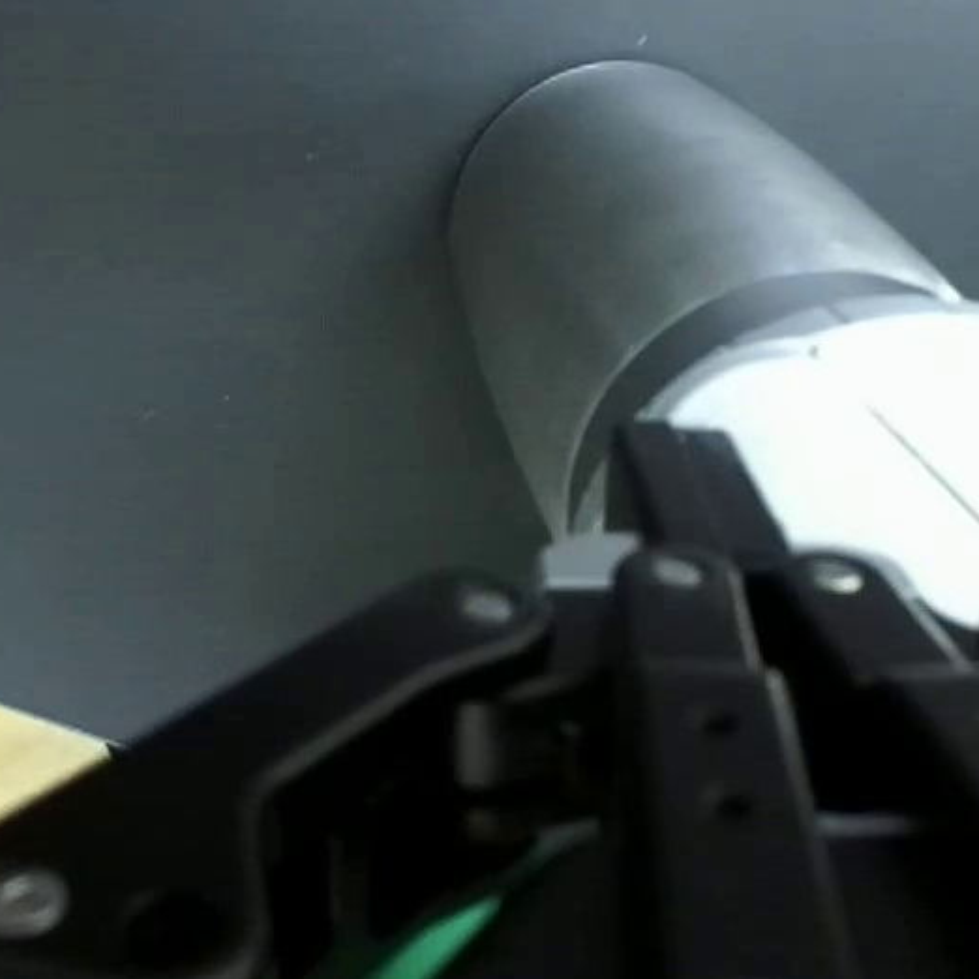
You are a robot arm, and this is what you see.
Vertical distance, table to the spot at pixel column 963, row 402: 23.3 cm
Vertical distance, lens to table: 39.4 cm
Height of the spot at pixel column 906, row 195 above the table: 0.0 cm
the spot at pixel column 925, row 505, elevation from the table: 23.7 cm
